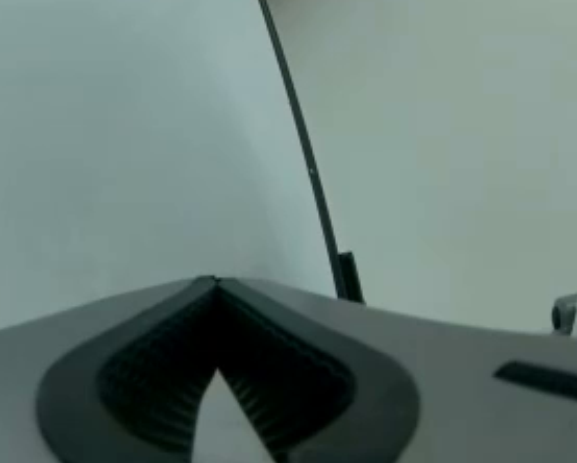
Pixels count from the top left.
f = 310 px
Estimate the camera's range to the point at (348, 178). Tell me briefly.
125.5 centimeters or so.
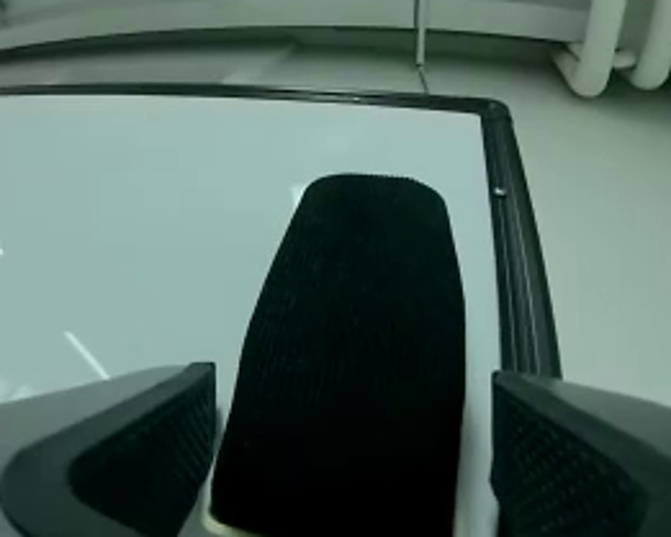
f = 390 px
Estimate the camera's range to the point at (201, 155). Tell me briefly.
23.2 centimeters or so.
